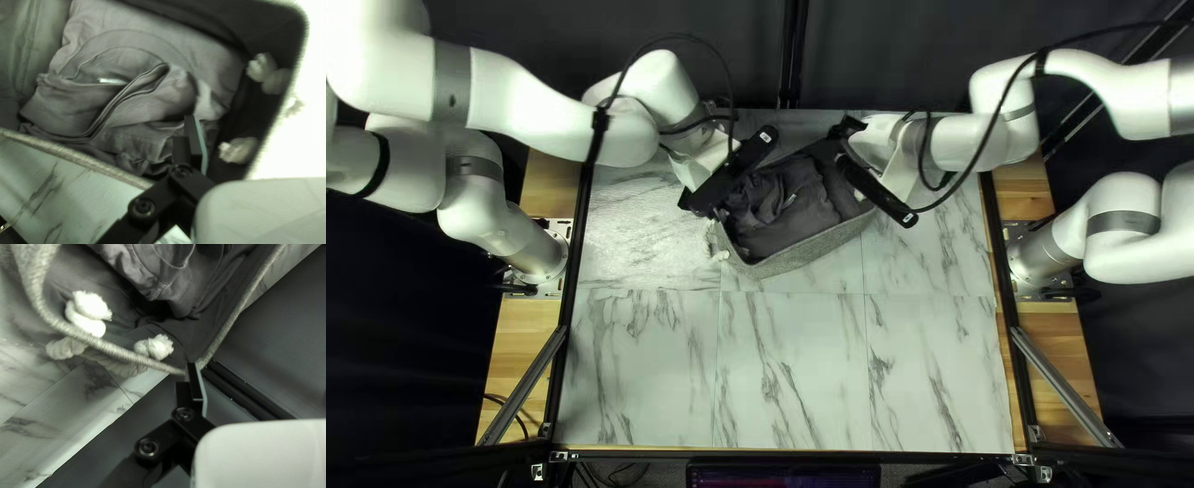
Q1. Give me the depth of the basket at pixel (122, 352).
A. 33 cm B. 18 cm
A1. B.

Q2. Is point (296, 359) nearer the camera than the sweatshirt at pixel (156, 282) is?
A. No B. Yes
A2. A.

Q3. Taking 12 cm as the threshold, is point (182, 352) beyond it from the camera?
A. Yes B. No
A3. A.

Q4. What depth does the camera see point (225, 351) at?
A. 26 cm B. 49 cm C. 94 cm
A4. B.

Q5. If I'm looking through this camera, how far away is point (34, 421)?
A. 79 cm B. 50 cm C. 32 cm
A5. C.

Q6. What depth would a depth sensor at the camera report for point (110, 456)?
A. 42 cm B. 21 cm C. 29 cm
A6. A.

